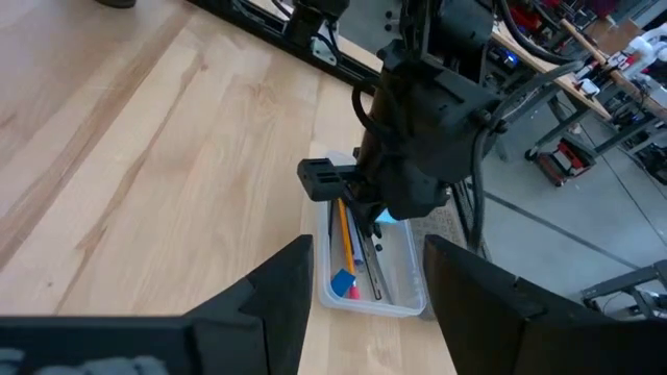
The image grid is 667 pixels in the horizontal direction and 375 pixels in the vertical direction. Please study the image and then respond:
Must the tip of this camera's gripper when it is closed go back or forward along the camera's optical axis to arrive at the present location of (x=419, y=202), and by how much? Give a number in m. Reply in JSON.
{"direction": "forward", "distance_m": 0.212}

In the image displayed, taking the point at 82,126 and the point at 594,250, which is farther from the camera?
the point at 594,250

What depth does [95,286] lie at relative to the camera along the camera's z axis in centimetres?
27.5

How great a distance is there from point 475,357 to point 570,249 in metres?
3.107

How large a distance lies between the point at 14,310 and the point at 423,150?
1.077 ft

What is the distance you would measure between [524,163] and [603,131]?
4.908 feet

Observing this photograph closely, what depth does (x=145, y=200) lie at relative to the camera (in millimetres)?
336

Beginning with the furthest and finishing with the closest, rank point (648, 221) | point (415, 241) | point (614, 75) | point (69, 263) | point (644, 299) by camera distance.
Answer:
point (648, 221), point (614, 75), point (644, 299), point (415, 241), point (69, 263)

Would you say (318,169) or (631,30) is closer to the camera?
(318,169)

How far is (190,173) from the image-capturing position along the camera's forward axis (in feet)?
1.244

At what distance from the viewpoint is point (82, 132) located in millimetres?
343

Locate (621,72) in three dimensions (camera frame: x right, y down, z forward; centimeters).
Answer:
(224.6, -91.9, 262.0)

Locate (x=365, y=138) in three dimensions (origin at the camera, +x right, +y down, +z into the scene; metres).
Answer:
(0.032, -0.055, 0.361)

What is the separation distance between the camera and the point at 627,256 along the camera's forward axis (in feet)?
10.018

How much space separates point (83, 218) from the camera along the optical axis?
29.9cm

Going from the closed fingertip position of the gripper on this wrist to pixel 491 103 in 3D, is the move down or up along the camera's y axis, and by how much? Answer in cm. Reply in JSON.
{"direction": "up", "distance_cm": 8.2}

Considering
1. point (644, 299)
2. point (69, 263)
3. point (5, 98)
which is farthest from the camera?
point (644, 299)

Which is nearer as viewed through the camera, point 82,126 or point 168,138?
point 82,126

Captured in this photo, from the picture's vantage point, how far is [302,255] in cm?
8.8

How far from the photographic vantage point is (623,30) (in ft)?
9.527

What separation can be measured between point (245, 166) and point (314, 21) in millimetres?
324

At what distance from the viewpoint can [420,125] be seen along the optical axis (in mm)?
271

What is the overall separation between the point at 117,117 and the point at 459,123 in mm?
357

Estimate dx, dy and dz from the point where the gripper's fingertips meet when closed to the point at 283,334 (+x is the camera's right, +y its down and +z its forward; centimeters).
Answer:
(-2.1, 1.2, -3.9)

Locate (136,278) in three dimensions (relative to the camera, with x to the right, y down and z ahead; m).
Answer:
(-0.174, 0.078, 0.293)

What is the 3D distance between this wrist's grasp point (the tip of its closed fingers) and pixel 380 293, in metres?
0.323

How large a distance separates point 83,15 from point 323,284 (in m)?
0.457
